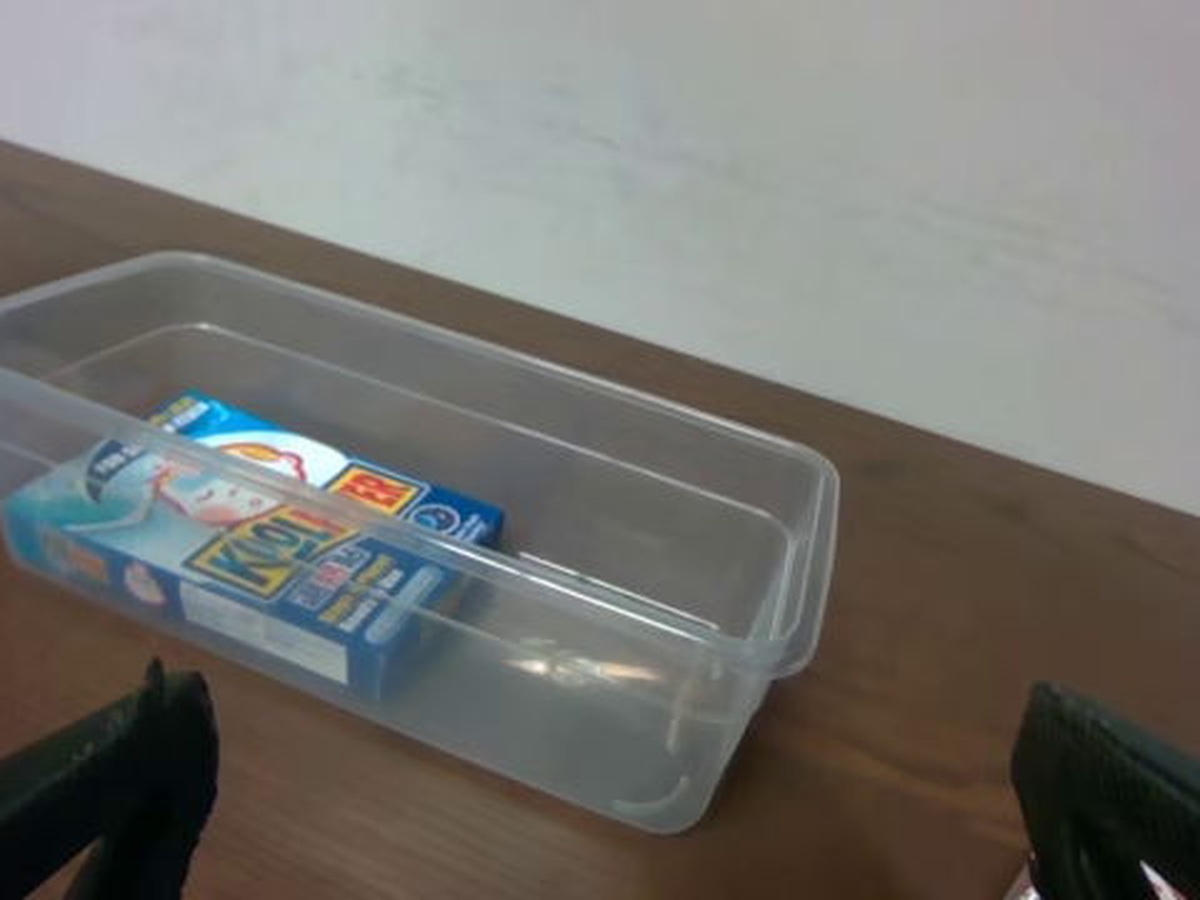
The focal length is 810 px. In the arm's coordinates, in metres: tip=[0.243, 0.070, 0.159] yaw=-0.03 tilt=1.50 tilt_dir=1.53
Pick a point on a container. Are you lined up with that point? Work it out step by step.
Container: pixel (628, 628)
Going straight down, the gripper lands: below the image
Offset right in the image: about 0.015 m
Offset up in the image: about 0.108 m
Image right, in the arm's axes = (cos(yaw), sin(yaw)) = (cos(-0.03), sin(-0.03)) = (1.000, -0.030)
Image up, in the arm's axes = (-sin(yaw), cos(yaw)) = (0.030, 1.000)
Move = offset right * image right + offset up * image up = 0.015 * (1.000, -0.030) + 0.108 * (0.030, 1.000) = (0.018, 0.108) m
Goal = tip + move = (0.243, 0.070) + (0.018, 0.108) = (0.261, 0.178) m
Length of the move = sqrt(0.018^2 + 0.108^2) = 0.109 m
Lined up (within 0.02 m)? 0.109 >= 0.02, so no
